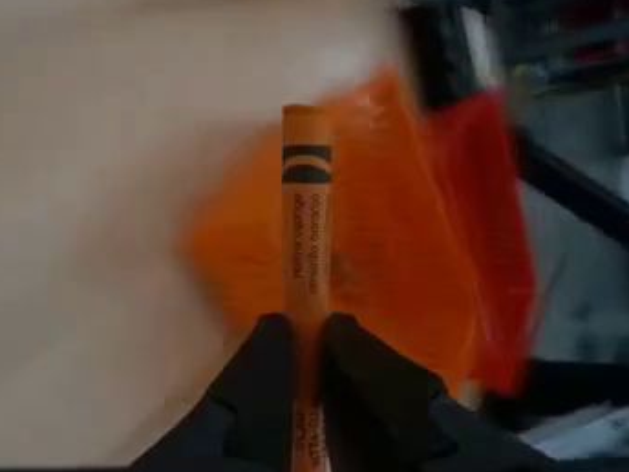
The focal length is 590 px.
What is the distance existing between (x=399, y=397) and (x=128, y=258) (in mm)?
145

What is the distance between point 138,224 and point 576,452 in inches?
14.27

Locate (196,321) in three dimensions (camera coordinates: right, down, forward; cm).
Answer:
(-4.5, 3.2, 22.0)

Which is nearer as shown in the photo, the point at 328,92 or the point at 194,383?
the point at 194,383

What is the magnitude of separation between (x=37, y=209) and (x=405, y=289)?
0.208 meters

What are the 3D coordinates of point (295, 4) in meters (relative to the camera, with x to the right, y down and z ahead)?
(-0.010, -0.111, 0.284)

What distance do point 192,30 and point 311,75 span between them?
0.081m

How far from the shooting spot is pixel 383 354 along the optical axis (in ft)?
0.276

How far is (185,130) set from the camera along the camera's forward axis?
8.65 inches

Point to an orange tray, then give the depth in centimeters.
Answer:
(399, 249), 31.5 centimeters

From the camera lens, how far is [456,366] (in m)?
0.294

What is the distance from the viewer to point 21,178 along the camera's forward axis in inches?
6.46

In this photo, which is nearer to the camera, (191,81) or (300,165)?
(300,165)

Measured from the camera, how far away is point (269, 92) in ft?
0.867

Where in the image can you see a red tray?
(490, 231)

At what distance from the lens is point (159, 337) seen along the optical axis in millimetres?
205

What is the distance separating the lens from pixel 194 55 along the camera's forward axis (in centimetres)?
22.5

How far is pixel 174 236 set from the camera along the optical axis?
8.38 inches

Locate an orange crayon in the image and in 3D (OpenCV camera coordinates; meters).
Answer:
(304, 222), at (-0.002, -0.002, 0.097)

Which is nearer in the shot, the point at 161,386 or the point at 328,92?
the point at 161,386
